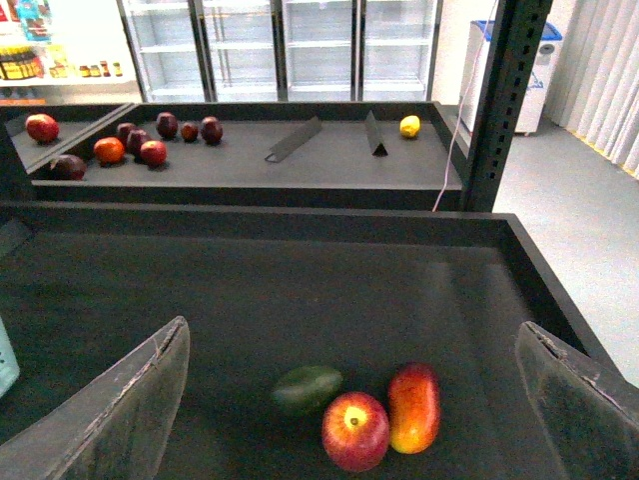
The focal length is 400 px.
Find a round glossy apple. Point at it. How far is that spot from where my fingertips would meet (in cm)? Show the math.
Where the fingertips would meet: pixel (351, 334), depth ≈ 10.0 cm
Round glossy apple: pixel (354, 432), depth ≈ 43.9 cm
Forward = object depth - fingertip depth = 43.9 - 10.0 = 33.9 cm
Right of the fingertips ≈ 3.1 cm
Down from the fingertips ≈ 18.5 cm
Straight-line distance = sqrt(forward^2 + right^2 + down^2) = sqrt(33.9^2 + 3.1^2 + 18.5^2) = 38.7 cm
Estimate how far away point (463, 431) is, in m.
0.48
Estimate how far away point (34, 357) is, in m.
0.60
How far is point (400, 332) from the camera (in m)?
0.64
